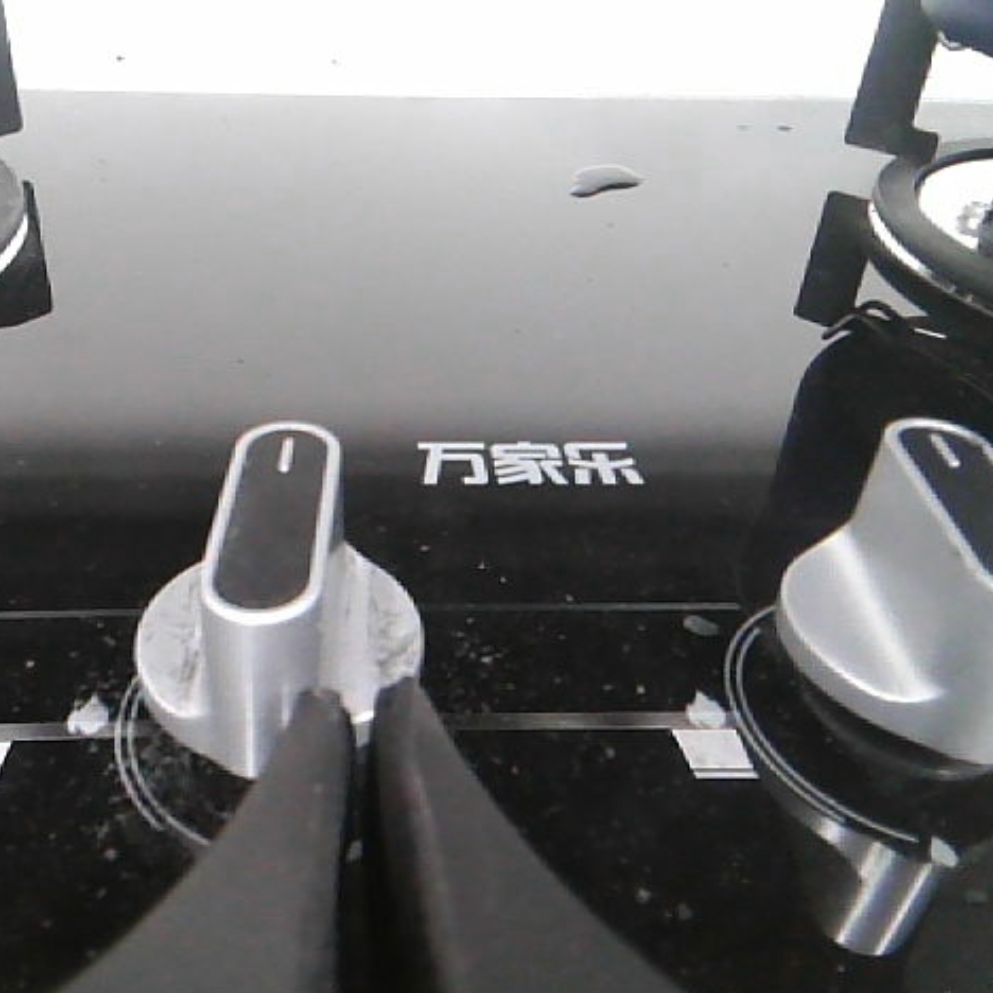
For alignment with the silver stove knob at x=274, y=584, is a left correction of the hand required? Yes.
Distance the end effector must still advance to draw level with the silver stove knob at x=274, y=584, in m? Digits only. 0.021
